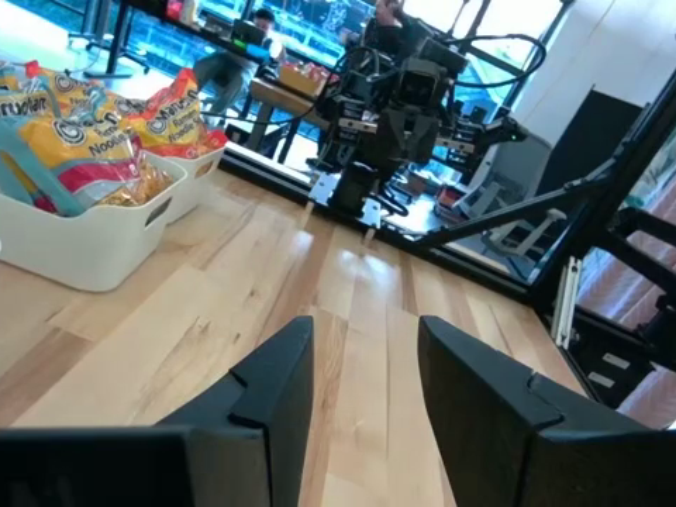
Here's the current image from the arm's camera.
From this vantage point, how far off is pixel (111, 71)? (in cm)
~445 cm

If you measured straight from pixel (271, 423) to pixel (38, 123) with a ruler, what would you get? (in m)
~0.33 m

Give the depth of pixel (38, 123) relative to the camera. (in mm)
~304 mm

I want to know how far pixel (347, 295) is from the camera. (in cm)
~54 cm

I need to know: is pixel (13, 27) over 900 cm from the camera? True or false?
false

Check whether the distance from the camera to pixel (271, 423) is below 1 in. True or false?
false

